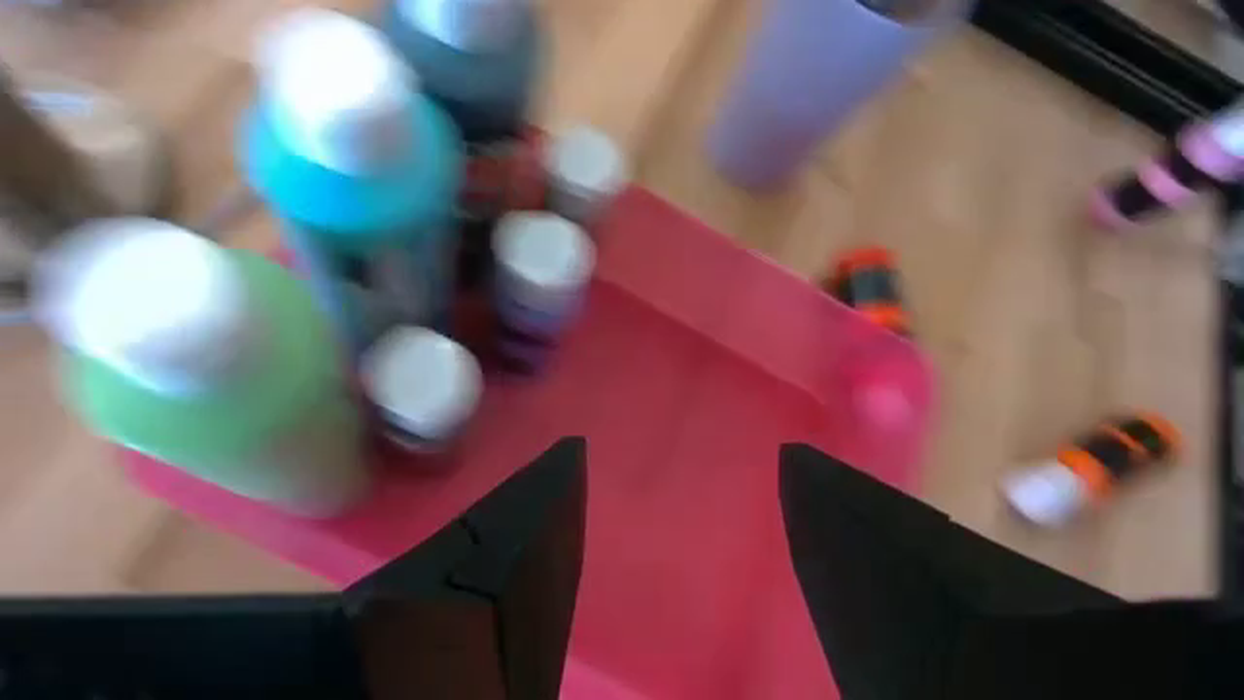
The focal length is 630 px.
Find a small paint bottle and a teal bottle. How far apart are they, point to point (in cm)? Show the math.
Small paint bottle: pixel (1064, 485), depth ≈ 31.7 cm
Teal bottle: pixel (352, 144), depth ≈ 14.1 cm
Gap in the image plane ≈ 30.6 cm
Depth gap = 31.7 − 14.1 = 17.6 cm
Distance = √(gap in the image plane² + depth gap²) = √(30.6² + 17.6²) = 35.3 cm
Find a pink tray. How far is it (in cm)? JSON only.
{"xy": [720, 366], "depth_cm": 32.0}
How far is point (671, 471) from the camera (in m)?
0.296
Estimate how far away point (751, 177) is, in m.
0.355
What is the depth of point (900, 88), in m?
0.423
